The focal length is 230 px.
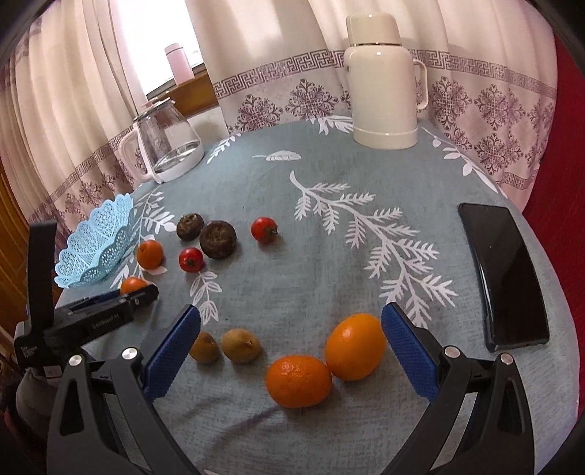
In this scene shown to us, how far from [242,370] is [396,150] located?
1.206ft

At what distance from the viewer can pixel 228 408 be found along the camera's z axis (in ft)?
0.405

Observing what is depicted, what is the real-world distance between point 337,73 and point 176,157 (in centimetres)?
46.2

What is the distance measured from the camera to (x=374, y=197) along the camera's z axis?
25.0 centimetres

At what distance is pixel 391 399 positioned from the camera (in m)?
0.107

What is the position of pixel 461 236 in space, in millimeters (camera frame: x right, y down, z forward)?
(172, -4, 180)

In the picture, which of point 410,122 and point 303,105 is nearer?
point 410,122

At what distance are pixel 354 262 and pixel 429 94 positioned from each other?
0.559m

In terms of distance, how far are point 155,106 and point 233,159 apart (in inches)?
9.37

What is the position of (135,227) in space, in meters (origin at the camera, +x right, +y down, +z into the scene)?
(-0.297, -0.026, 0.356)

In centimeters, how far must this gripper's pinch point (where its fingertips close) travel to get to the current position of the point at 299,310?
5.0

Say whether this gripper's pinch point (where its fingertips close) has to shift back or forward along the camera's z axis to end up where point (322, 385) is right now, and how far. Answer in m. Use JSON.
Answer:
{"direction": "back", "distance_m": 0.020}

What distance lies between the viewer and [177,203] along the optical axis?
0.365m

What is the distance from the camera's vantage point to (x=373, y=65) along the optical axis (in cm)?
24.7

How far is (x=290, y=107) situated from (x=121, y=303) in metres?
0.601

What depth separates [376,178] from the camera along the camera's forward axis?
275 mm

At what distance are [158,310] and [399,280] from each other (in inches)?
9.48

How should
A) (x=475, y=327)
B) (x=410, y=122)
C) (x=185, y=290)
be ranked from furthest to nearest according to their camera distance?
(x=410, y=122)
(x=185, y=290)
(x=475, y=327)

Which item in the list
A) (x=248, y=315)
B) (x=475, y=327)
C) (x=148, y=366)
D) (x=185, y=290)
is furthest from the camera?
(x=185, y=290)

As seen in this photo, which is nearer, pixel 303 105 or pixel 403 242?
pixel 403 242

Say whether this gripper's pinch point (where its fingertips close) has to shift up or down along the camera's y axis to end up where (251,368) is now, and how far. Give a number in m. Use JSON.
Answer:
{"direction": "down", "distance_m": 0.059}

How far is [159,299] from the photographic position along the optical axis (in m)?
0.219

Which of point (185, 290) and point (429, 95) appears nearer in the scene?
point (185, 290)

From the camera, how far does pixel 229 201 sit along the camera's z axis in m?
0.320

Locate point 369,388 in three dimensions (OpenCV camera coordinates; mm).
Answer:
(51, 96, 118)

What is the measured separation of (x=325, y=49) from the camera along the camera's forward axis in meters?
0.394

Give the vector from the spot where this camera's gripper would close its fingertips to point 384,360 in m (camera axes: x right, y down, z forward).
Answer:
(0.063, 0.045, 0.000)
